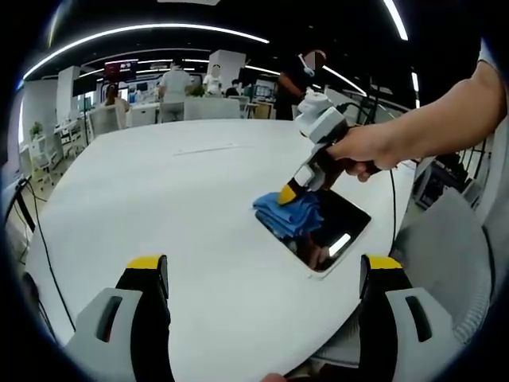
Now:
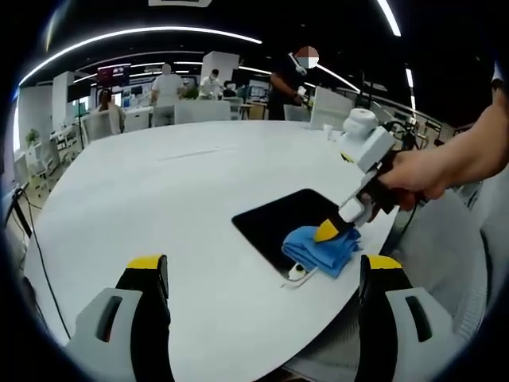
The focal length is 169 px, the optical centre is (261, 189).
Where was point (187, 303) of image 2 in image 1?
[207, 299]
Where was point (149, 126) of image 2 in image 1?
[156, 122]
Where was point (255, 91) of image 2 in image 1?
[260, 90]
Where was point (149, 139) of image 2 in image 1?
[155, 135]
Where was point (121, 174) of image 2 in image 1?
[130, 168]
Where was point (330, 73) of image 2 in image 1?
[337, 75]
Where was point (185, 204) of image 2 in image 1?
[200, 199]
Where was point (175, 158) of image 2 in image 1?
[186, 154]
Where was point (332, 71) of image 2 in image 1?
[339, 73]
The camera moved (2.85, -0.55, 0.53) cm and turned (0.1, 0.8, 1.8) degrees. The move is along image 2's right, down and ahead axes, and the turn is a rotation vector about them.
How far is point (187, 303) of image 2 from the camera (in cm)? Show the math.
Same point in image 1: (207, 299)
Lens distortion: too large to triangulate
Depth by eye ≈ 16.3 cm
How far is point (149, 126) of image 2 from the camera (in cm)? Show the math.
Same point in image 1: (156, 122)
Lens distortion: too large to triangulate
Depth by eye ≈ 219.9 cm
